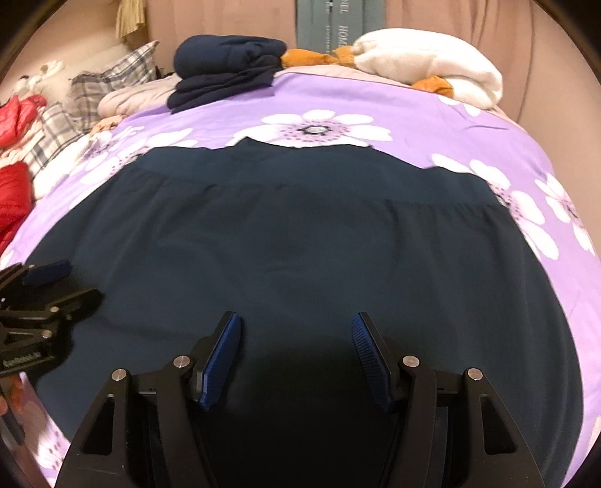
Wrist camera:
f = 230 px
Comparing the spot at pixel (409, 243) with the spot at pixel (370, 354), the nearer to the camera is the spot at pixel (370, 354).
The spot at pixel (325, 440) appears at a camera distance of 9cm.
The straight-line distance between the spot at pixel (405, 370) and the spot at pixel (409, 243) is 11cm.
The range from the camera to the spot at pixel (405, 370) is 7cm.
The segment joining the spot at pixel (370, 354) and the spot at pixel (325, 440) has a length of 5cm.
